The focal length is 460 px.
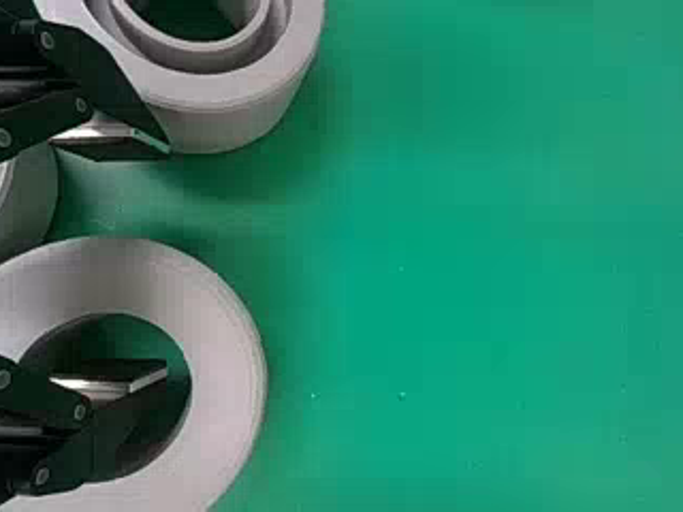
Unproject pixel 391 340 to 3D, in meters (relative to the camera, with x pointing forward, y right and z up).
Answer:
(0.224, 0.025, -0.041)

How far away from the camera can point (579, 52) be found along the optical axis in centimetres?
28.3

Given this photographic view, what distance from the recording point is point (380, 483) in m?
0.214

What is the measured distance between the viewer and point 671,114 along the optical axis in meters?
0.302

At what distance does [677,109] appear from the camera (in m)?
0.304

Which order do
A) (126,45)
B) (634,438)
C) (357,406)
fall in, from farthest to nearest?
(634,438)
(357,406)
(126,45)

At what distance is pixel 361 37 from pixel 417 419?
0.195 meters

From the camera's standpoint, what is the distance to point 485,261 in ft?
0.803

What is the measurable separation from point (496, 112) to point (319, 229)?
0.414 feet

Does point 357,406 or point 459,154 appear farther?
point 459,154

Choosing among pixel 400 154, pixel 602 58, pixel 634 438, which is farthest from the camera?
pixel 602 58

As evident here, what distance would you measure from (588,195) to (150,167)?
0.241 m

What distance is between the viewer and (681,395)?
277 millimetres

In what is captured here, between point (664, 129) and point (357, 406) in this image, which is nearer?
point (357, 406)

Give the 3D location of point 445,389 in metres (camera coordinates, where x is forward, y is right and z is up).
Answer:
(0.229, 0.052, -0.067)

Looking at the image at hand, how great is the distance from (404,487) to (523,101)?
8.69 inches

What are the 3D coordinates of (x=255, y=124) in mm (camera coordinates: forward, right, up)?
(187, -34, 53)

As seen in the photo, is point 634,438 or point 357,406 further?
point 634,438

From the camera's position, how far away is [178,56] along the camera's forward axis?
0.162 meters

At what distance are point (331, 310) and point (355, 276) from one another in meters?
0.020

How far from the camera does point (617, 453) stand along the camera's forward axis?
0.257 meters

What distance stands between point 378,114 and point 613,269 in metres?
0.171

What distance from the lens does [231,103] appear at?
0.529ft
